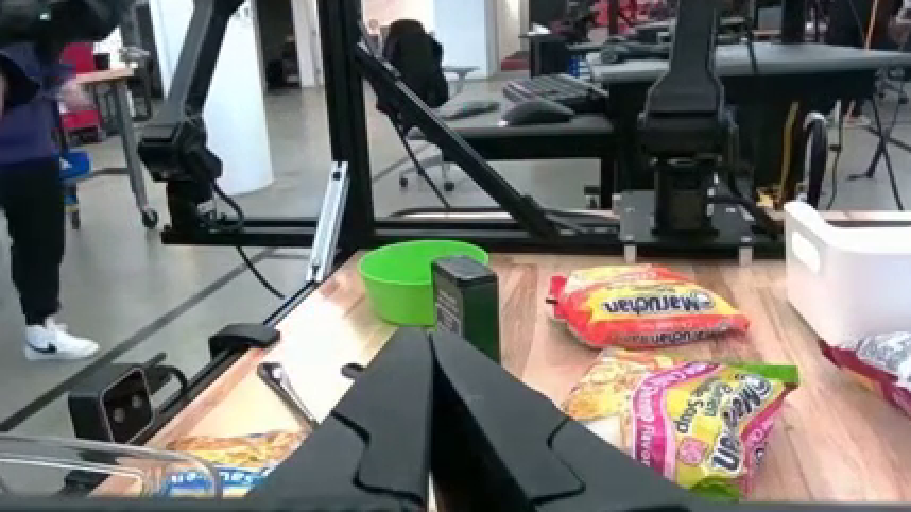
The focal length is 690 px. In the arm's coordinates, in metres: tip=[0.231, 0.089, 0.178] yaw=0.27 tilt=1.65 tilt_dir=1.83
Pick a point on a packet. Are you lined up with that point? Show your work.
Packet: pixel (684, 415)
Where the gripper would land if it went straight down: below the picture
Offset right in the picture: about 0.145 m
Offset up in the picture: about 0.227 m
Picture right, in the arm's axes = (cos(yaw), sin(yaw)) = (cos(0.27), sin(0.27)) = (0.964, 0.267)
Picture up, in the arm's axes = (-sin(yaw), cos(yaw)) = (-0.267, 0.964)
Move = offset right * picture right + offset up * picture up = 0.145 * (0.964, 0.267) + 0.227 * (-0.267, 0.964) = (0.079, 0.258) m
Goal = tip + move = (0.231, 0.089) + (0.079, 0.258) = (0.310, 0.347) m
Length of the move = sqrt(0.079^2 + 0.258^2) = 0.270 m
Lined up (within 0.02 m)? 0.270 >= 0.02, so no
